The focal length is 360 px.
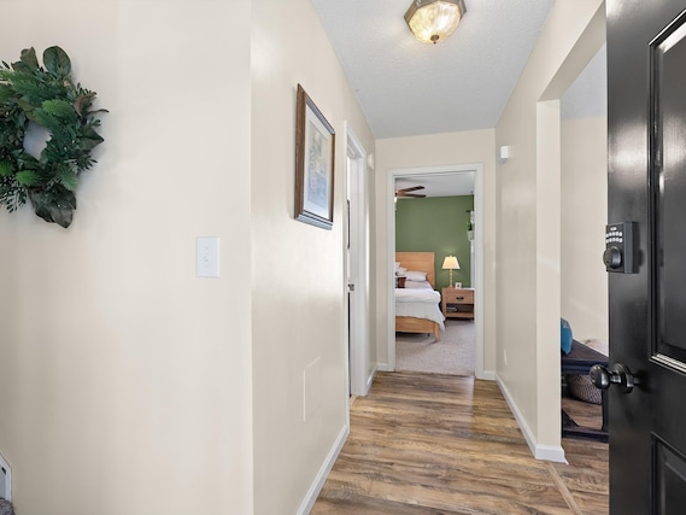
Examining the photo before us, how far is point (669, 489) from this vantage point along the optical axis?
2.27ft

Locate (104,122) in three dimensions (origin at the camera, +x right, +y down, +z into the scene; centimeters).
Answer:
(-86, -49, 129)

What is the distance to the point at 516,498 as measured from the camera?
177 cm

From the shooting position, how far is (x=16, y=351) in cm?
143

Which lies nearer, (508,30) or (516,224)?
(508,30)

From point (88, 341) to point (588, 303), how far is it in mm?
3663

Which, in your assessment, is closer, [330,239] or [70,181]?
[70,181]

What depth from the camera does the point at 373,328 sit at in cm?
348

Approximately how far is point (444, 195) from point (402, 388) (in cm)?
477

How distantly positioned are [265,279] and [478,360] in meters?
2.92

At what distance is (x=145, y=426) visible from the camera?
4.15ft

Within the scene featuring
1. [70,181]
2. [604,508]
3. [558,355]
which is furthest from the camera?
[558,355]

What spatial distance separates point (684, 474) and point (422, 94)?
2610 mm

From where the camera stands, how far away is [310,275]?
5.57 ft

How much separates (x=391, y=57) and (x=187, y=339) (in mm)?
1995

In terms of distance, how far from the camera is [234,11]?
1154 mm

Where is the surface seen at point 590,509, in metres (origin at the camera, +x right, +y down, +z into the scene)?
(1.14, 1.16, 1.69)

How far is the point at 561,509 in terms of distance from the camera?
1.69 metres

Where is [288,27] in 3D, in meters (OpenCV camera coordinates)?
(-0.22, -0.94, 1.47)

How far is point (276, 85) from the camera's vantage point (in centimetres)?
133

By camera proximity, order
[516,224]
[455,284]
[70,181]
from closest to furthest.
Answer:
[70,181]
[516,224]
[455,284]

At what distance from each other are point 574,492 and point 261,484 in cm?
160

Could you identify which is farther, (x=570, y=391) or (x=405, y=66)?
(x=570, y=391)
